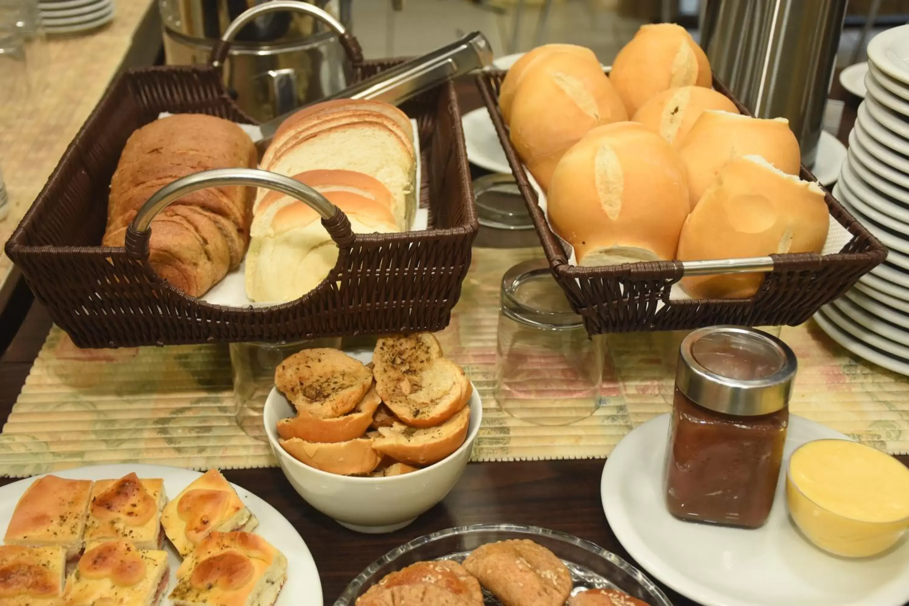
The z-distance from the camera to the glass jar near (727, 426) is 73.4 cm.
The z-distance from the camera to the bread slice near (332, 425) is 75.5 cm.
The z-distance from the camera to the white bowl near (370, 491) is 74.3 cm.
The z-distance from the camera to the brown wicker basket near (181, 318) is 80.5 cm.
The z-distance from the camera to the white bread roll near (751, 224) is 79.7 cm.
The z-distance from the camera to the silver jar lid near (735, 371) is 74.3 cm.
